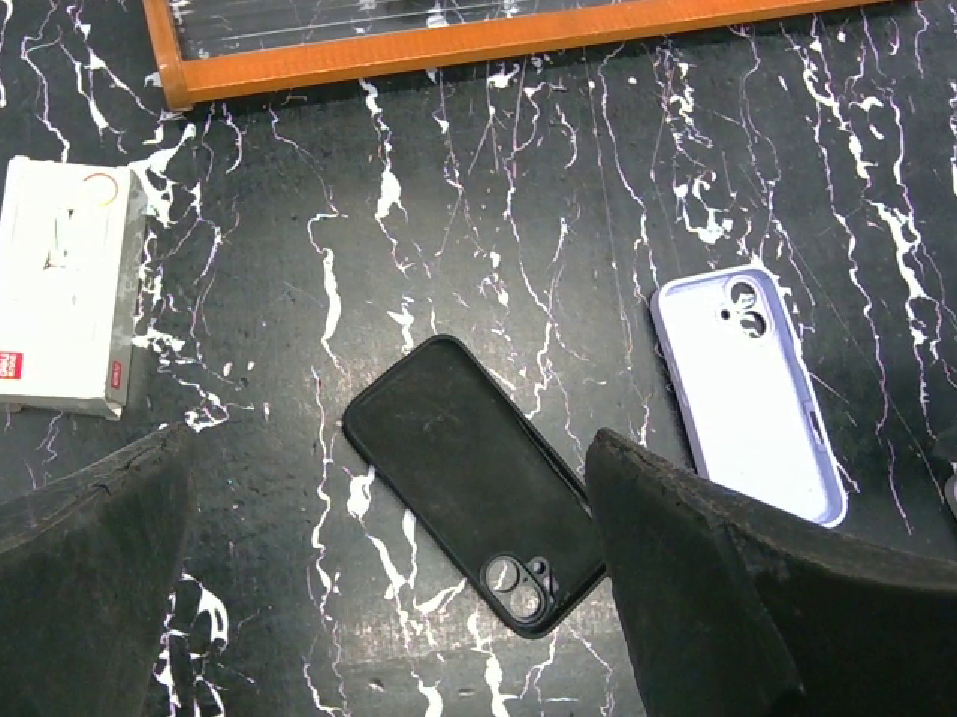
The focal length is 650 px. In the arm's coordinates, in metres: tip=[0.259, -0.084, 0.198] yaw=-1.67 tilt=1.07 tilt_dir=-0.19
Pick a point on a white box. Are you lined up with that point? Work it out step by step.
White box: at (54, 365)
Spot straight below the gripper: (339, 467)
Error right in the picture ≈ -0.128 m
Error up in the picture ≈ 0.043 m
Picture right, in the arm's axes = (cos(yaw), sin(yaw)) = (cos(-1.67), sin(-1.67)) = (-0.099, -0.995)
Picture up, in the arm's axes = (-sin(yaw), cos(yaw)) = (0.995, -0.099)
Move = error right · picture right + error up · picture up = -0.128 · (-0.099, -0.995) + 0.043 · (0.995, -0.099) = (0.055, 0.123) m
Goal = tip + move = (0.259, -0.084) + (0.055, 0.123) = (0.314, 0.039) m
Distance to move = √(0.055² + 0.123²) = 0.135 m
Lined up (within 0.02 m)? 0.135 ≥ 0.02, so no
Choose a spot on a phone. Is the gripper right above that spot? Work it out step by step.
Phone: at (722, 321)
Spot straight below the gripper: (339, 467)
Error right in the picture ≈ 0.216 m
Error up in the picture ≈ 0.082 m
Picture right, in the arm's axes = (cos(yaw), sin(yaw)) = (cos(-1.67), sin(-1.67)) = (-0.099, -0.995)
Picture up, in the arm's axes = (-sin(yaw), cos(yaw)) = (0.995, -0.099)
Move = error right · picture right + error up · picture up = 0.216 · (-0.099, -0.995) + 0.082 · (0.995, -0.099) = (0.060, -0.223) m
Goal = tip + move = (0.259, -0.084) + (0.060, -0.223) = (0.319, -0.307) m
Distance to move = √(0.060² + (-0.223)²) = 0.231 m
Lined up (within 0.02 m)? 0.231 ≥ 0.02, so no
